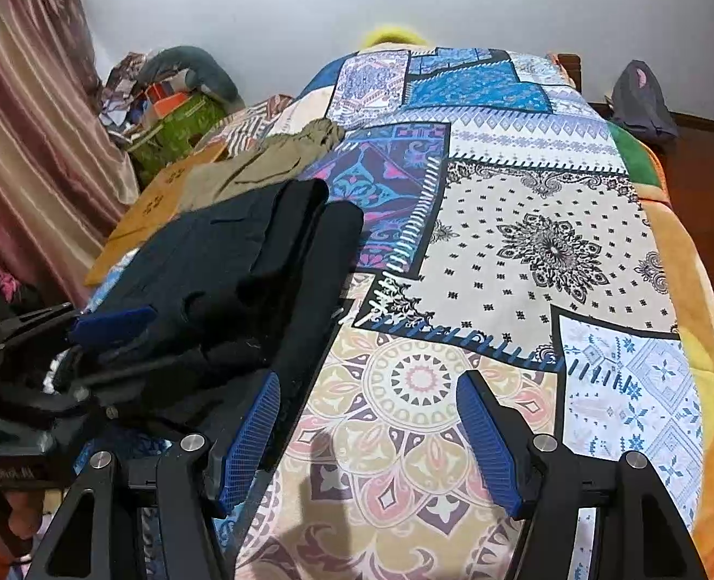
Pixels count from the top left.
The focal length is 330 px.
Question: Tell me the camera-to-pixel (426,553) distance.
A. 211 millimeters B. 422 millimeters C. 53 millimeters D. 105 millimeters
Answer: D

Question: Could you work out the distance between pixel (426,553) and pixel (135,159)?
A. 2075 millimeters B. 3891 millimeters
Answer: A

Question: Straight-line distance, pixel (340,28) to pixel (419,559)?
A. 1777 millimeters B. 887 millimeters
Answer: A

